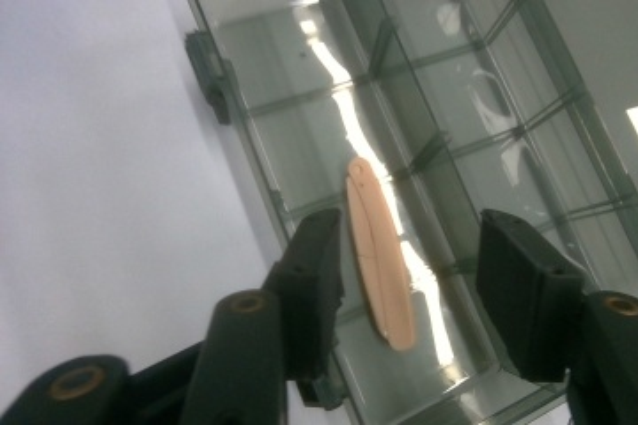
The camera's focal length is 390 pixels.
Q: Camera-to-wooden stick range? Round it.
A: 16cm
Q: Grasp planning: width of the wooden stick? Round it.
A: 2cm
Q: Length of the wooden stick (longest side)? Round it.
A: 8cm
